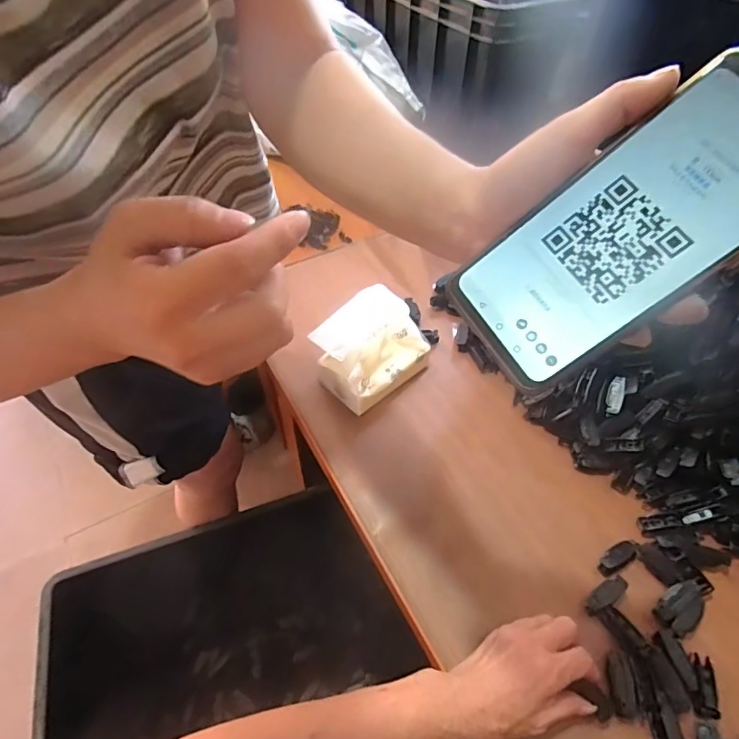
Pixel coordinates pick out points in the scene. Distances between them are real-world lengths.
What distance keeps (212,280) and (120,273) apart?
4.0cm

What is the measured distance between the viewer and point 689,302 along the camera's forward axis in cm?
20.9

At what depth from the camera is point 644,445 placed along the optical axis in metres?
0.55

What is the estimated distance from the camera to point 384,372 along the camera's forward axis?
2.017 feet

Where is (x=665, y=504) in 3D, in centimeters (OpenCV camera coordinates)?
(33.2, 15.1, 53.4)

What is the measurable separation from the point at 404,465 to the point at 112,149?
0.43 meters

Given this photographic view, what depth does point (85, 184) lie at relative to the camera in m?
0.28

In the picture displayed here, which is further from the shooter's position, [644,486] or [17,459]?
[17,459]

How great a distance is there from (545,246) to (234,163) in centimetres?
30.3

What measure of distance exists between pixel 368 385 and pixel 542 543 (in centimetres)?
26.7

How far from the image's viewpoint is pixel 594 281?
8.91 inches

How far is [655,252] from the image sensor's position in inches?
8.53

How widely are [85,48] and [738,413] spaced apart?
0.65 meters

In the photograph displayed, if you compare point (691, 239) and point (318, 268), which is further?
point (318, 268)

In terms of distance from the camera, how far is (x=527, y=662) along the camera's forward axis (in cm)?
40.1

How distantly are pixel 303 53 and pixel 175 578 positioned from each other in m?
0.95

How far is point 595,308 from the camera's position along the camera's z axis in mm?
225

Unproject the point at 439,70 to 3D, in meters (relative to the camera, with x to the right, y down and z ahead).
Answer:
(0.138, -0.589, 0.935)

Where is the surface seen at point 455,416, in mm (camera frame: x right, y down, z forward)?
(112, 62, 623)

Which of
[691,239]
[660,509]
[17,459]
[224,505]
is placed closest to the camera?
[691,239]

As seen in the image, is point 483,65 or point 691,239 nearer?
point 691,239

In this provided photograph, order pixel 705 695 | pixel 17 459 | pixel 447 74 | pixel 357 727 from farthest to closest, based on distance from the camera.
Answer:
pixel 17 459
pixel 447 74
pixel 705 695
pixel 357 727

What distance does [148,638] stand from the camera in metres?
0.91
